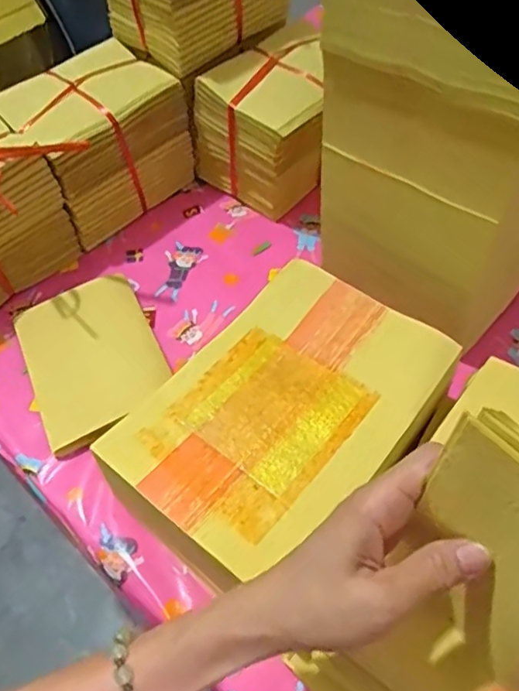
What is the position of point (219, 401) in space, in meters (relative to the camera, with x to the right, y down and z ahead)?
(-0.030, 0.041, 0.446)

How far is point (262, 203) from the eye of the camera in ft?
2.155

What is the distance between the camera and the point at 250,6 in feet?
1.961

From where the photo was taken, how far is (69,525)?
476 millimetres

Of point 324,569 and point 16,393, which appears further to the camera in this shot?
point 16,393

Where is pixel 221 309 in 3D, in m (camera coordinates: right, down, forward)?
(-0.038, -0.036, 0.583)

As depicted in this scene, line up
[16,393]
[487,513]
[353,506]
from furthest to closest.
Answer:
1. [16,393]
2. [353,506]
3. [487,513]

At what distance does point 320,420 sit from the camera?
0.438 metres

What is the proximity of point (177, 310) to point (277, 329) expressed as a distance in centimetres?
14.2

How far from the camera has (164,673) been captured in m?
0.295

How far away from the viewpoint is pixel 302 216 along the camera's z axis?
655 millimetres

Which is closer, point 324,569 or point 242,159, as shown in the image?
point 324,569

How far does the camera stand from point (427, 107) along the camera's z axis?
39.2 centimetres

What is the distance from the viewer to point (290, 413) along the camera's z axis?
44.1 cm

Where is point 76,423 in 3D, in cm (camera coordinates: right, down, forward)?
(-16.5, 7.0, 53.9)

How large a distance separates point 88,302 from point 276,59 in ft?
1.023

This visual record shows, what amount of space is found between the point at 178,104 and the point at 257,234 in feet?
0.519

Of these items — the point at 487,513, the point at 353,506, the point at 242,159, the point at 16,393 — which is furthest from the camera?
the point at 242,159

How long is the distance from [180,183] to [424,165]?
1.096 ft

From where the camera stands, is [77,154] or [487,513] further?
[77,154]

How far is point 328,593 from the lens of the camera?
0.288 metres

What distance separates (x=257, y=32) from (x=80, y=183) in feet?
0.823

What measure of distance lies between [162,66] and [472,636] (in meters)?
0.571
